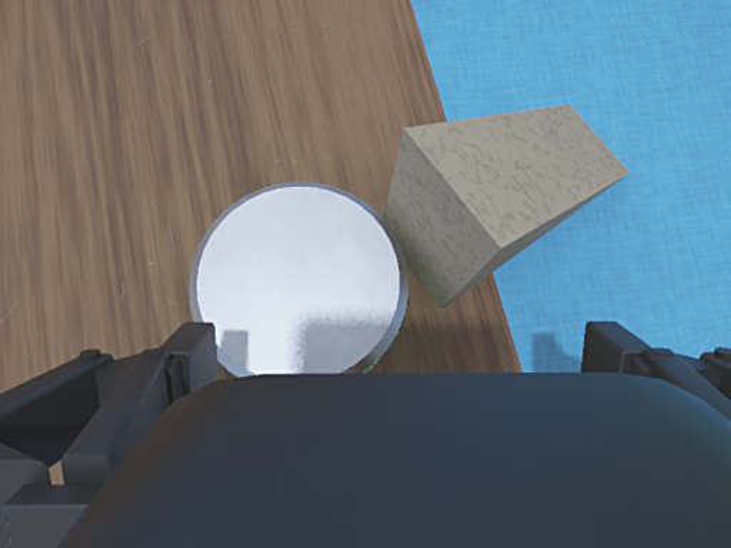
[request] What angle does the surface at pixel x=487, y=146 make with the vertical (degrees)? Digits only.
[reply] 52
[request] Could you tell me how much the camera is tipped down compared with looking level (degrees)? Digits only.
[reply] 75
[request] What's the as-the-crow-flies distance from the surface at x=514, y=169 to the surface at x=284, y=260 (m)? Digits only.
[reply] 0.091
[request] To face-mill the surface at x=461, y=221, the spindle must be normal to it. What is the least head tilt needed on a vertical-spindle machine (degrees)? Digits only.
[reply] 90
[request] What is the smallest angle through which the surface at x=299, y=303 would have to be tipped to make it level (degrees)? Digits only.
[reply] 0
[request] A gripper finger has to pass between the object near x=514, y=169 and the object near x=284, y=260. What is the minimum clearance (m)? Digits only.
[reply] 0.004
